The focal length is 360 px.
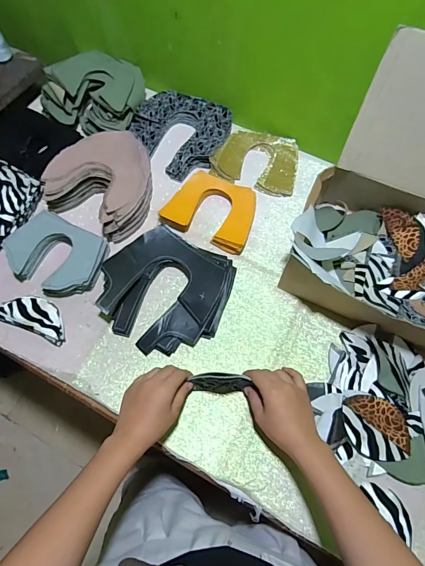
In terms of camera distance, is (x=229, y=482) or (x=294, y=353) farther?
(x=294, y=353)

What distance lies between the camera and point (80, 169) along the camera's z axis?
0.639 metres

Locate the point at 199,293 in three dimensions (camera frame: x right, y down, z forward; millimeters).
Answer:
(-21, 18, 565)

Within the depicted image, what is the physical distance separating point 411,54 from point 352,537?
1.912 feet

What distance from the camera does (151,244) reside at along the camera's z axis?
59.7cm

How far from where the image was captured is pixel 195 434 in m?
0.506

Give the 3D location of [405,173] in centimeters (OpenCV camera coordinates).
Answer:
(29.7, -16.8, 55.2)

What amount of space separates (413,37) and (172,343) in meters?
0.528

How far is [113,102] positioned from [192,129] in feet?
0.510

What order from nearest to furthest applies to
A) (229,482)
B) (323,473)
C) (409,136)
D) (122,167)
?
(323,473) < (229,482) < (409,136) < (122,167)

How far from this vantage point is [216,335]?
56.7cm

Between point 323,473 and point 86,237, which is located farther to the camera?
point 86,237

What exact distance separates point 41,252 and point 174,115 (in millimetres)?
379

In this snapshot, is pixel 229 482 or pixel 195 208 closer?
pixel 229 482

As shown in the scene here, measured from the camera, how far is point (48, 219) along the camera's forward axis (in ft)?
2.011

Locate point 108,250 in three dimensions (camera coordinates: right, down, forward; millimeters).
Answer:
(-179, -55, 622)

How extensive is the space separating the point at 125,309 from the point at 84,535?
0.985 feet

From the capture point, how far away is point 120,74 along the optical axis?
0.720 meters

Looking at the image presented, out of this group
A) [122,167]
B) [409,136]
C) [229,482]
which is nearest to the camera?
[229,482]

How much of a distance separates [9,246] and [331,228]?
1.784ft

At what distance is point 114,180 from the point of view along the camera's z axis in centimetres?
62.7

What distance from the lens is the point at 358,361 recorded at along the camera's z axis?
0.534 m

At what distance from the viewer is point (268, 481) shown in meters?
0.482
